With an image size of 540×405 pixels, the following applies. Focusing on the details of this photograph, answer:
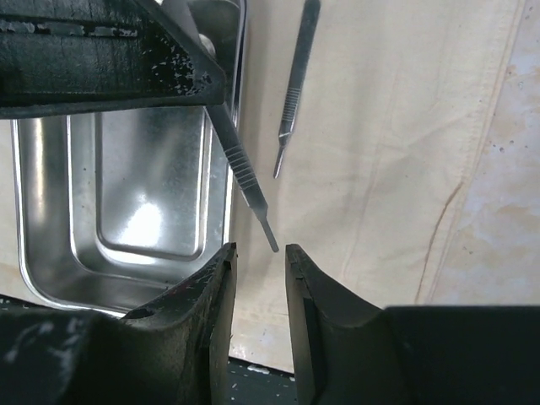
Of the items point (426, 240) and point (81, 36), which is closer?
point (81, 36)

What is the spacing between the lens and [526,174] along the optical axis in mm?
226

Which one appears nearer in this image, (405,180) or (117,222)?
(405,180)

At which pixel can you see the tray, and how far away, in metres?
(152, 181), 0.262 metres

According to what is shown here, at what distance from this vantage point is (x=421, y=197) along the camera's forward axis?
0.233 meters

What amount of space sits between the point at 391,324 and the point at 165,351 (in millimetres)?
31

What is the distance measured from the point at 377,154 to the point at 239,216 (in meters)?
0.112

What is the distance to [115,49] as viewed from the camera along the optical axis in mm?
104

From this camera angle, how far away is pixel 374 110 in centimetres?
22.8

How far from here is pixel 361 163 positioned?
23.6 cm

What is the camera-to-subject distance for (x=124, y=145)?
26.0 cm

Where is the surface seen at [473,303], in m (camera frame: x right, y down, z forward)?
(0.155, 0.075, 0.249)

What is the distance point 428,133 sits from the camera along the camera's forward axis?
224 millimetres

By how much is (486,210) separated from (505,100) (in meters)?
0.075

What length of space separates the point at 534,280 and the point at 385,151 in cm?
14.7

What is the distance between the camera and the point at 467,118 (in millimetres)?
219

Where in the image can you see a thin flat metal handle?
[240, 169]

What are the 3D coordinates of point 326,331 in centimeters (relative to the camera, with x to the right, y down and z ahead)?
(1.1, 2.4, 6.2)

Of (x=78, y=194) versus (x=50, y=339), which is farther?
(x=78, y=194)
